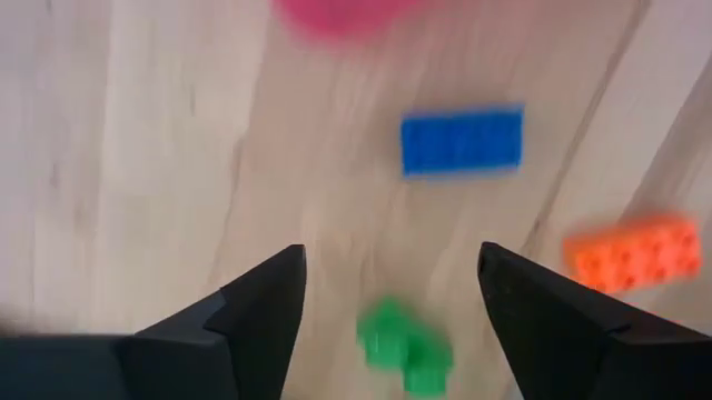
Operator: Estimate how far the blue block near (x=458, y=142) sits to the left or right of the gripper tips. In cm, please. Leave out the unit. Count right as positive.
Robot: +4.4
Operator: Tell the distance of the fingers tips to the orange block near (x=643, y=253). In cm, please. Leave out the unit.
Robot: 17.9
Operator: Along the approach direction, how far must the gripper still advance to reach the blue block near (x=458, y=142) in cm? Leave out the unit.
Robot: 9.9
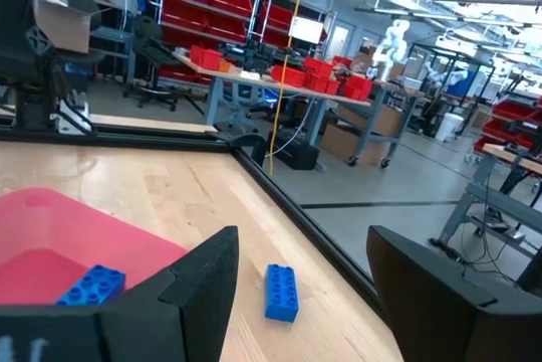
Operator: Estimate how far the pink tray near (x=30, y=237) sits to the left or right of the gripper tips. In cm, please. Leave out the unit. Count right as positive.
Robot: -25.4
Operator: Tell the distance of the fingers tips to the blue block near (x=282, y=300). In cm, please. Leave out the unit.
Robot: 24.9
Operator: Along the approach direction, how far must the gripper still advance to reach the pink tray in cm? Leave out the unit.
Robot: 18.8
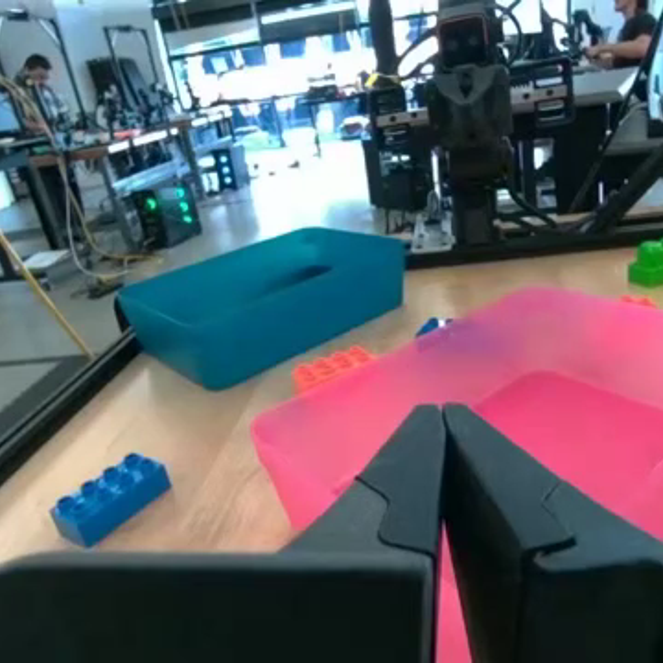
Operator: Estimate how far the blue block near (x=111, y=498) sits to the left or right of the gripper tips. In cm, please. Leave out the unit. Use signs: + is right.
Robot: -17.8
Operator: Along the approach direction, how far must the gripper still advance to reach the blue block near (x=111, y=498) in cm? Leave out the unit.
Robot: 21.0
